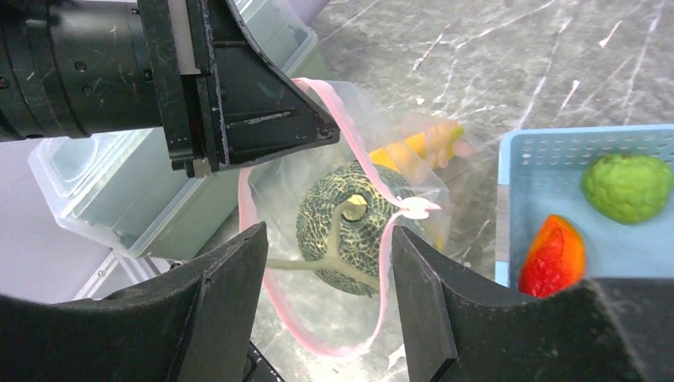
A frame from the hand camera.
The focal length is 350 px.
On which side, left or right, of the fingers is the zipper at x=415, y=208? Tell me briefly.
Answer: Hmm, right.
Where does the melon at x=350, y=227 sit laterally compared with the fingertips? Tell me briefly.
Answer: 1.1 cm to the right, approximately.
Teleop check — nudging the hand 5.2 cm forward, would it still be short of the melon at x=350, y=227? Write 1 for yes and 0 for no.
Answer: 1
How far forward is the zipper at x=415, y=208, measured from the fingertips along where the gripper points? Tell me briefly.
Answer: The zipper at x=415, y=208 is 4.0 cm ahead.
